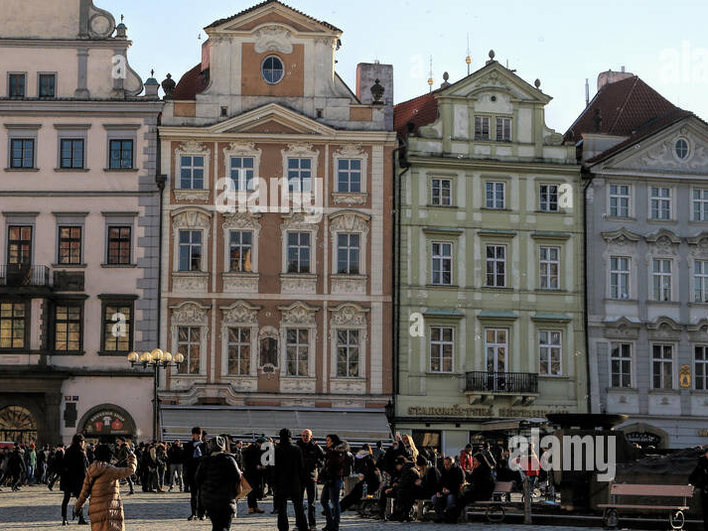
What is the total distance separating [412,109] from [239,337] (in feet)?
45.7

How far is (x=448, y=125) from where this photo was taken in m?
59.3

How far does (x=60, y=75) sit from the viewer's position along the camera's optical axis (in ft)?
185

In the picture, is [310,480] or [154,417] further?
[154,417]

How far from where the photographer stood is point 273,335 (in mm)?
56502

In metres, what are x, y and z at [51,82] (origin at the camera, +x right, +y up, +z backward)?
(-10.53, 6.35, -56.29)

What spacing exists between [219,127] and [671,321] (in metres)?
17.9

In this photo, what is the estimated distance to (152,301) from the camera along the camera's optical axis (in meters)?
55.8

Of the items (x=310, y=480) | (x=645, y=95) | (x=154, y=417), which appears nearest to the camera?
(x=310, y=480)

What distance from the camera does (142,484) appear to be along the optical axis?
41824mm

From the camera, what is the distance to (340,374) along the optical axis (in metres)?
56.8

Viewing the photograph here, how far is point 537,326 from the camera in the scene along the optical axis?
5877 cm

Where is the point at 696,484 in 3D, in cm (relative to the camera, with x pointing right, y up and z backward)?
(500, -321, -2423)

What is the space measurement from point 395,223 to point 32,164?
12.9 meters

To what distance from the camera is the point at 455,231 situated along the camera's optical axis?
5847cm

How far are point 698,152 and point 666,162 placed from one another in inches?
53.1

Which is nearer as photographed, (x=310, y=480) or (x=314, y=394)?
(x=310, y=480)

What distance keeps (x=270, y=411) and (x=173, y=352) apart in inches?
153

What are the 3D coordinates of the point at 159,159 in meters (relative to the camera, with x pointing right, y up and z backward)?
(-6.77, 3.70, -56.55)

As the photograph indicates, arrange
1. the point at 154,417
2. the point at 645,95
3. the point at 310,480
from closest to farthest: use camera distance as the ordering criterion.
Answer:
1. the point at 310,480
2. the point at 154,417
3. the point at 645,95

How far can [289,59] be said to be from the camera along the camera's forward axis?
57428 millimetres

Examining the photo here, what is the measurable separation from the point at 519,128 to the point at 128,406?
1756cm
